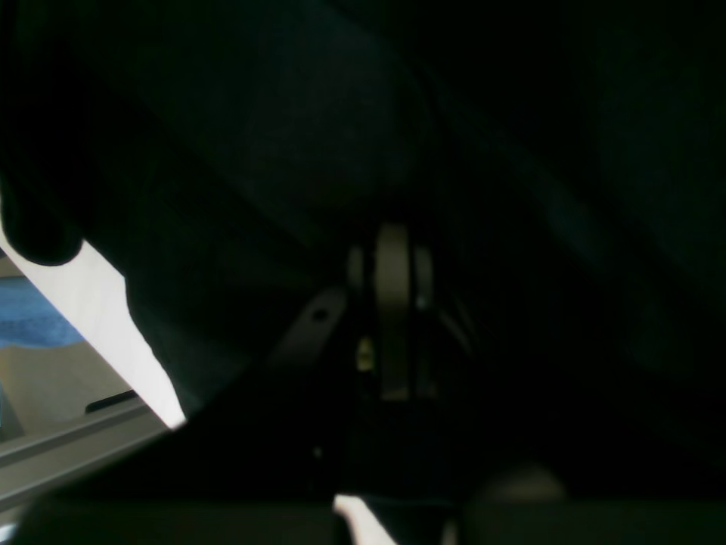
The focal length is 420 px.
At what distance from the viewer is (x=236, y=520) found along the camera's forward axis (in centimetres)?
4.1

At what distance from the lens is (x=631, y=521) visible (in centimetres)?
3.5

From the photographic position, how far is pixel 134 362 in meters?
0.23

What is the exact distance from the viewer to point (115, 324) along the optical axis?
23.5 cm

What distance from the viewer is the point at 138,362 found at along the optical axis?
0.756 ft

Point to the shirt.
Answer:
(525, 188)
